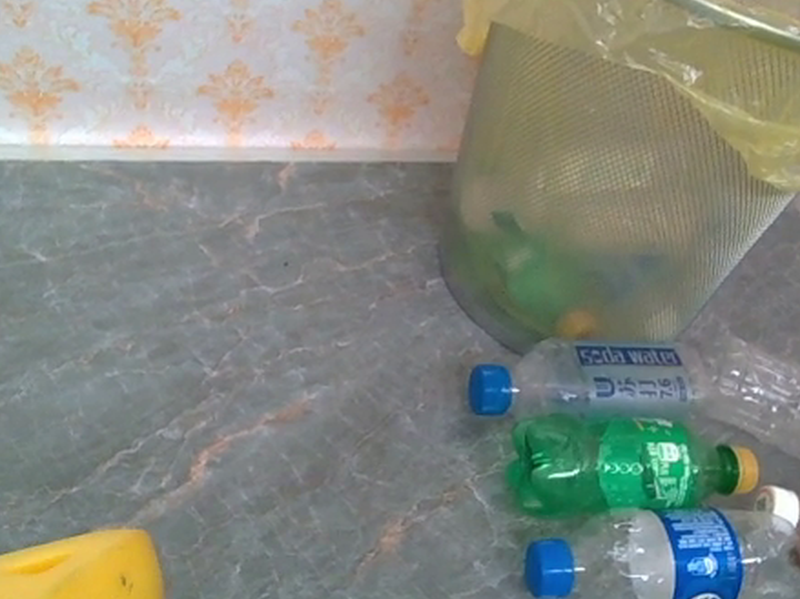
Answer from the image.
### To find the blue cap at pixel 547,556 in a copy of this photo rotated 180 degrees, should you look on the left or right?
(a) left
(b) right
a

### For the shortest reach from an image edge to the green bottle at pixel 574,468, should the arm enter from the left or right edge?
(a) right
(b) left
a

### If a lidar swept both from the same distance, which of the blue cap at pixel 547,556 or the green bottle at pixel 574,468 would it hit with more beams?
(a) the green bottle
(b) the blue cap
a

